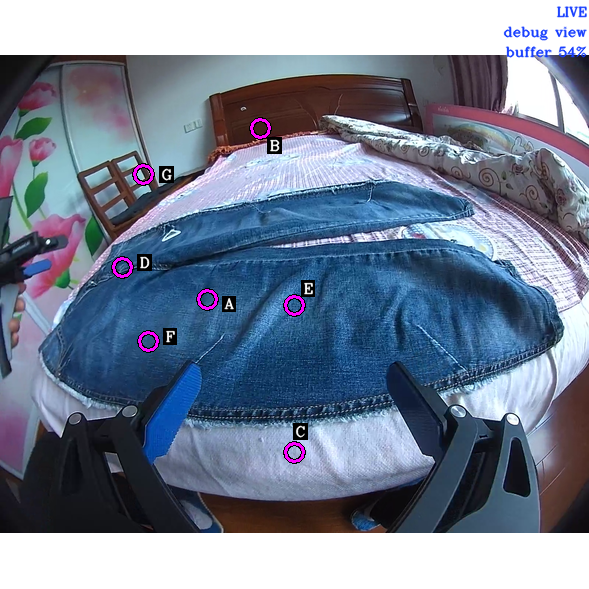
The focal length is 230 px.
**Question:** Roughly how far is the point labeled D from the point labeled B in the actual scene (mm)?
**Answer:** around 1625 millimeters

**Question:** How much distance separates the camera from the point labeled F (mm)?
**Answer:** around 188 millimeters

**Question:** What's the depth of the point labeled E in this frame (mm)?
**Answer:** around 195 millimeters

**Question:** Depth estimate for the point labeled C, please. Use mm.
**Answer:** around 124 millimeters

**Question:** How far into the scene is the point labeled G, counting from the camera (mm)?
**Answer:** around 1221 millimeters

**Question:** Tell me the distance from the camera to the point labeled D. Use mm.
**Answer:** around 274 millimeters

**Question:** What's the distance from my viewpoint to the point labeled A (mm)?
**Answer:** around 217 millimeters

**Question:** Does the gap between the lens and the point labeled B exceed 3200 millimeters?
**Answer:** no

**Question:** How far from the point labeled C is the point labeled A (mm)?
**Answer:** around 162 millimeters

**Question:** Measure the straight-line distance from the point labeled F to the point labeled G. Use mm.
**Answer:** around 1741 millimeters

